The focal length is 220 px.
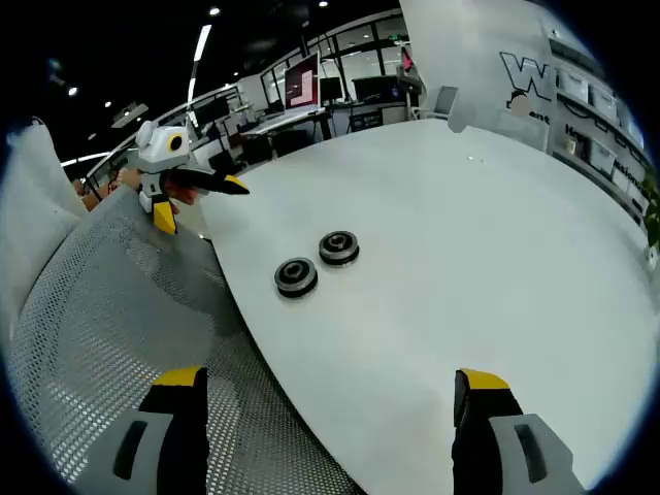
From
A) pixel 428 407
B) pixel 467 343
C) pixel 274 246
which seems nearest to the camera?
pixel 428 407

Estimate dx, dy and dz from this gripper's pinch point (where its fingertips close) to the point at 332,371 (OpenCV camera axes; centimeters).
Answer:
(-0.4, 1.9, 2.5)

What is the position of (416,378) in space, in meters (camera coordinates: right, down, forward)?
(0.061, 0.083, 0.134)

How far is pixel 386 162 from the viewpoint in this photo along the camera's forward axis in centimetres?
37.1

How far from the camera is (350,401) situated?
0.132m

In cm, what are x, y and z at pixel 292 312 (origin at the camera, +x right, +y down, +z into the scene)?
(-3.6, 4.4, 19.1)

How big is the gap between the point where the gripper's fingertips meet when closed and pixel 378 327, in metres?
0.055

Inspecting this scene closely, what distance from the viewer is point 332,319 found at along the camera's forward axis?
18.1 cm

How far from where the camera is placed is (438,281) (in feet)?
0.609

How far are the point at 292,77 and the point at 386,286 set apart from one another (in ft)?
3.050

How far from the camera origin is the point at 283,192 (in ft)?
1.158

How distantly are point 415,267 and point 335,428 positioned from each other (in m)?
0.157

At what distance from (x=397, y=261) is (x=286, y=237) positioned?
136 mm

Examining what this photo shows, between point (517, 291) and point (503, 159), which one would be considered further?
point (503, 159)

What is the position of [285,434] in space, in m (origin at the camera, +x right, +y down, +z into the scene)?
(-0.034, 0.123, 0.120)

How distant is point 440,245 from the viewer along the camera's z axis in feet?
0.701

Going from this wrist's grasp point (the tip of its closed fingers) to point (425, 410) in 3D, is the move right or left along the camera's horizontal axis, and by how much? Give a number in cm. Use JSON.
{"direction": "right", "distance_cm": 6.1}

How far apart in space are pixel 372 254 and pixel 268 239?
13.2cm

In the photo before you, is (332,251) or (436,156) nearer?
(332,251)

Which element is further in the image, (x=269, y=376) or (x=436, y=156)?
(x=436, y=156)

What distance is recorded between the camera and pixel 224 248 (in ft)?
0.908

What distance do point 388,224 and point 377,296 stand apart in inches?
3.96

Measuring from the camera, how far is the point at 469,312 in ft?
0.517

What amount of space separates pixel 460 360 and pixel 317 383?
111 mm

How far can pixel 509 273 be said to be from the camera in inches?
6.74

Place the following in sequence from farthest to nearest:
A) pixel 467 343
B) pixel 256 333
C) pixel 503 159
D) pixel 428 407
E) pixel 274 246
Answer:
pixel 503 159
pixel 274 246
pixel 256 333
pixel 467 343
pixel 428 407

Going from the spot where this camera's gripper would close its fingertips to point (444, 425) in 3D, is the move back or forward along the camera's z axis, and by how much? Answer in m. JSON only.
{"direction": "back", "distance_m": 0.021}
